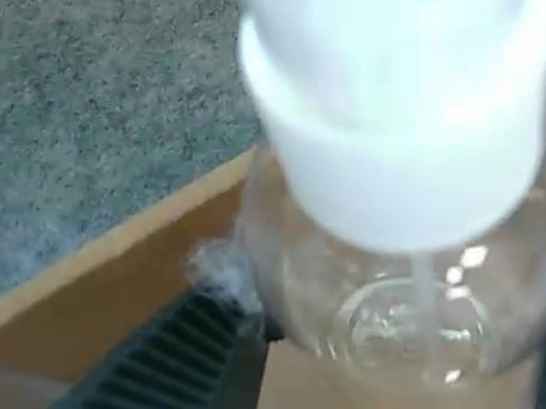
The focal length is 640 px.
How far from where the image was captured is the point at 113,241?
0.435ft

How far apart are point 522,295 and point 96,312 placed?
95 millimetres

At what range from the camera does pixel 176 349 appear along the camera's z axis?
99 mm

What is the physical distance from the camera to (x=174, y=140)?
187 millimetres

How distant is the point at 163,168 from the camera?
0.185 m

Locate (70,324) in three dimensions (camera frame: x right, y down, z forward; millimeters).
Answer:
(-43, 25, 142)

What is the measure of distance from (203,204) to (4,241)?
82mm

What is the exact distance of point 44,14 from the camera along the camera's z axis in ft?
0.711

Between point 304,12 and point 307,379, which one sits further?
point 307,379

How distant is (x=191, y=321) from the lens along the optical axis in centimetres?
10.4

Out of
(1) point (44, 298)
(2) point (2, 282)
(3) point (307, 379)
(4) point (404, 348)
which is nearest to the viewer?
(4) point (404, 348)

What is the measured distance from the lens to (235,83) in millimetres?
191

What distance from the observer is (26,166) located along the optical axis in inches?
7.67

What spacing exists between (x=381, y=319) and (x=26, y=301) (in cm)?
7.7

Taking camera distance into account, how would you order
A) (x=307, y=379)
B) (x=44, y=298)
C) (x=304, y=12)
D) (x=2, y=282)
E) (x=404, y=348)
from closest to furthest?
1. (x=304, y=12)
2. (x=404, y=348)
3. (x=44, y=298)
4. (x=307, y=379)
5. (x=2, y=282)

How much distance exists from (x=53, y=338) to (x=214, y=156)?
0.216 ft

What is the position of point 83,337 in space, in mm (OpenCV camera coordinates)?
(-42, 29, 147)

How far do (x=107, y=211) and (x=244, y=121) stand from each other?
0.150 ft

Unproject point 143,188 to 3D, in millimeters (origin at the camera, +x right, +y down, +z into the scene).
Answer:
(-37, -5, 184)

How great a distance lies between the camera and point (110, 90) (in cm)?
19.9

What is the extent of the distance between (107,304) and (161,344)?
47 mm

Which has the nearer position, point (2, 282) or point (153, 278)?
point (153, 278)

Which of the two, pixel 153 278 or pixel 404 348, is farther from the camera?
pixel 153 278
